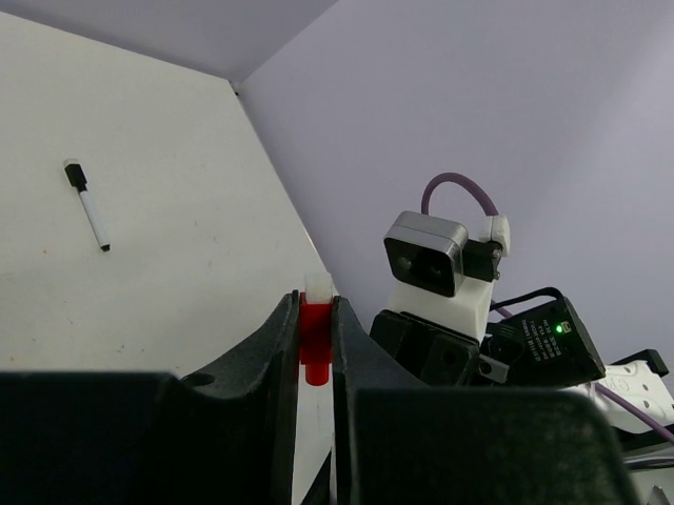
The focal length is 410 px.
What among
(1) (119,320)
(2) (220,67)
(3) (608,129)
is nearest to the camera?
(1) (119,320)

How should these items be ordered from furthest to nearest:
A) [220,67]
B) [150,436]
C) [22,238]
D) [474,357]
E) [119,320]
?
[220,67], [119,320], [22,238], [474,357], [150,436]

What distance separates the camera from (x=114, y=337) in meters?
0.424

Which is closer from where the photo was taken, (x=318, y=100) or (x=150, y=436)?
(x=150, y=436)

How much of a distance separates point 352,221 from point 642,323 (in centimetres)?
56.2

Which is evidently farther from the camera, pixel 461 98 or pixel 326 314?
pixel 461 98

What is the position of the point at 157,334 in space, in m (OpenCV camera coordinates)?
(-0.203, 0.090, 0.468)

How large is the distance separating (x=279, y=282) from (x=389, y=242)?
1.627 ft

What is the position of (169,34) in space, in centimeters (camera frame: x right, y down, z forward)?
(-26.8, -35.6, 65.6)

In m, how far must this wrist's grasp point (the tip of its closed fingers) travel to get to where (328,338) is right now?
0.013

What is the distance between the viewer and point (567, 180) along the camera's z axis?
0.712m

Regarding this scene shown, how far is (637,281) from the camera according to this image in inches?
27.61

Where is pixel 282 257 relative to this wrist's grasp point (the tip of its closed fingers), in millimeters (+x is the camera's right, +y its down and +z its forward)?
(-89, -14, 597)

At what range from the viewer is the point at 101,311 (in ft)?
1.391

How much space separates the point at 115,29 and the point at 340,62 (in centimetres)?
40.6

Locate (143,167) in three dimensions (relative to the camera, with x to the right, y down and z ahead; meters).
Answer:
(-0.261, -0.119, 0.559)

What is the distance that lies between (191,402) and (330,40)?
2.943ft

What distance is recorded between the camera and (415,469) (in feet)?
0.097

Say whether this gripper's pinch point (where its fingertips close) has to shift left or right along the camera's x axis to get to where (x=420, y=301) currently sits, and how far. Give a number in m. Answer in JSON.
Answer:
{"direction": "right", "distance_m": 0.057}

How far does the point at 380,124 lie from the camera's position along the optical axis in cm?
81.5

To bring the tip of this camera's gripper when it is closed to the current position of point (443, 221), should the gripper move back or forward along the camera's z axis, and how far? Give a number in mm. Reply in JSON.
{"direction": "forward", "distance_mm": 76}

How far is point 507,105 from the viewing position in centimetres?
72.5

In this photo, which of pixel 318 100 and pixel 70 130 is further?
pixel 318 100

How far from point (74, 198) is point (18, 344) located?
17.4 cm

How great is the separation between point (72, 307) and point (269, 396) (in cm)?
41.0

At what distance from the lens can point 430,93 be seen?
2.525 feet

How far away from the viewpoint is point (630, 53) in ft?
2.113
